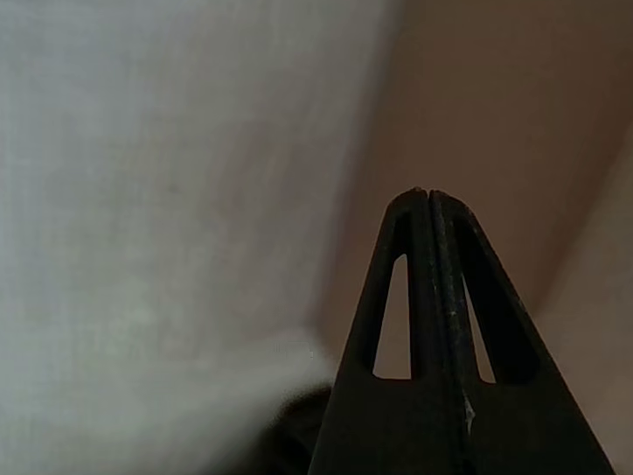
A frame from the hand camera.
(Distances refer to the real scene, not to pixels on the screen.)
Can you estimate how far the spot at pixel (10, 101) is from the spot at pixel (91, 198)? approx. 4.2 cm
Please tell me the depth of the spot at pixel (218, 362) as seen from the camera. approx. 30.3 cm
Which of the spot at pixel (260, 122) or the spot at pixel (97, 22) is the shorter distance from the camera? the spot at pixel (97, 22)
